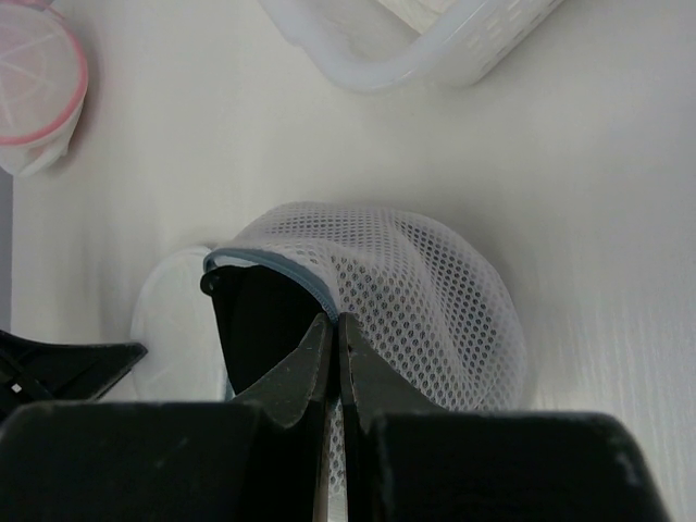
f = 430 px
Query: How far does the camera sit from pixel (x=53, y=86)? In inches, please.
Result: 18.0
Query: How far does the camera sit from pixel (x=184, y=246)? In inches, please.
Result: 15.4
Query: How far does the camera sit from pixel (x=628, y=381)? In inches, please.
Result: 7.9
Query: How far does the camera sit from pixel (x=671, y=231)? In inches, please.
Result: 7.7
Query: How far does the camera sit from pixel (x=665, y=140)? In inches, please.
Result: 7.8
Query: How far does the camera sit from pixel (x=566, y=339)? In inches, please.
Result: 8.5
